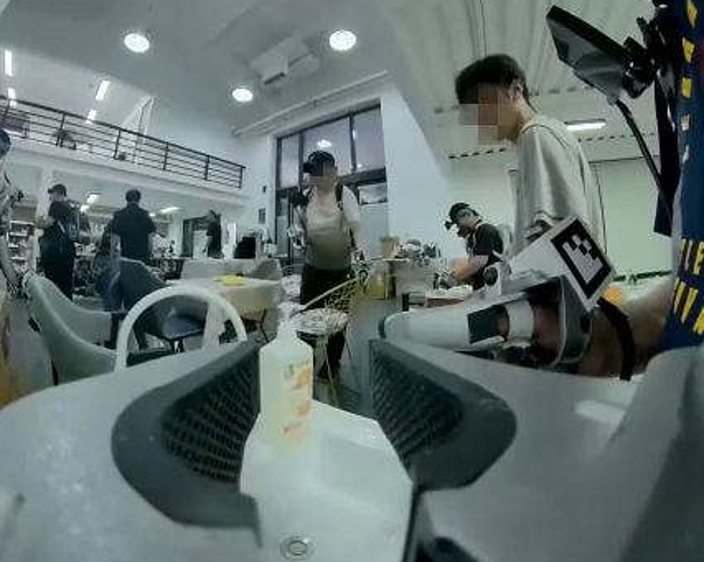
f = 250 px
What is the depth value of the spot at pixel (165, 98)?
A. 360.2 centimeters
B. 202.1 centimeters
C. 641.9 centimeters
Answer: A
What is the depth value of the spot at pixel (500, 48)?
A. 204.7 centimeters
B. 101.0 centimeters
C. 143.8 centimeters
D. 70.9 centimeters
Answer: C
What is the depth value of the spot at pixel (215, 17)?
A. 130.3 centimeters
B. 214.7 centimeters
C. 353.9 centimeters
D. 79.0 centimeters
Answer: B
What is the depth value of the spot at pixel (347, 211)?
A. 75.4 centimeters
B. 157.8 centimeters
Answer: B
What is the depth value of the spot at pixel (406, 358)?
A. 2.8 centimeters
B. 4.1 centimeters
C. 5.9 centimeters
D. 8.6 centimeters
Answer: D
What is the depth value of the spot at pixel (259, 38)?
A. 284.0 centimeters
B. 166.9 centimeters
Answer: A
